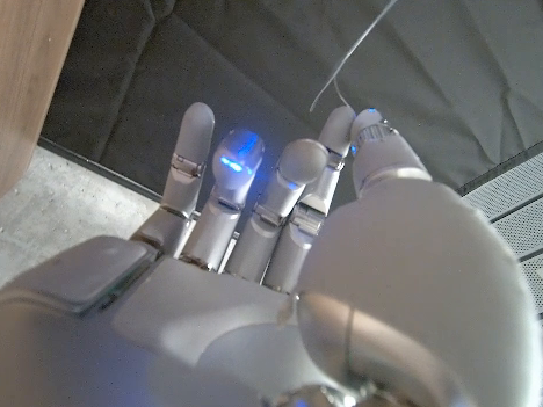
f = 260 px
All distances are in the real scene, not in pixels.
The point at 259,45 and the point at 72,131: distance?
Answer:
424 millimeters
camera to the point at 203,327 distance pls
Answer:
61 millimeters
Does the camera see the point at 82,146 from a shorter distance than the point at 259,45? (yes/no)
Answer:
no
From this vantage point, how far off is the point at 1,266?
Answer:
440 millimeters
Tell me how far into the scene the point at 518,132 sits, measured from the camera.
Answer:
583 millimeters
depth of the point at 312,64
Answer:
470 millimeters
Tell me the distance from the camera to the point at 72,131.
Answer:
534 millimeters
